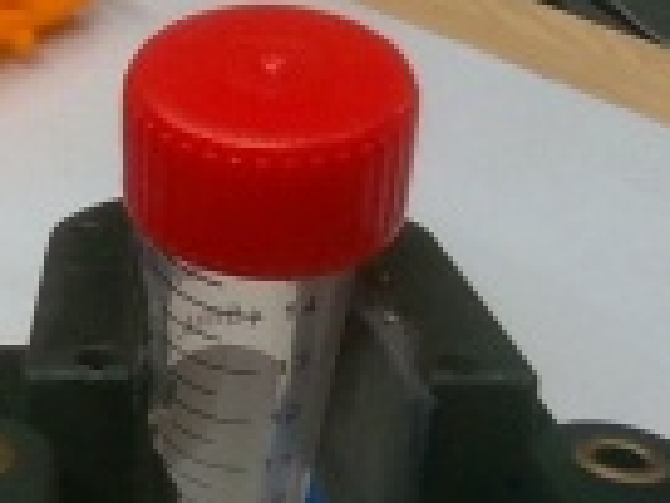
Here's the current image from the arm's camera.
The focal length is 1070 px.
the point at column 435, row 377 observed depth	3 in
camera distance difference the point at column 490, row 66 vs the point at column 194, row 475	15 in
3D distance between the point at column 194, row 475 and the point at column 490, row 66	16 in
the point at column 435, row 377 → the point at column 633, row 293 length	12 in
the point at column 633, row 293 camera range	15 in
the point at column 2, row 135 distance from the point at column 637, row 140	10 in
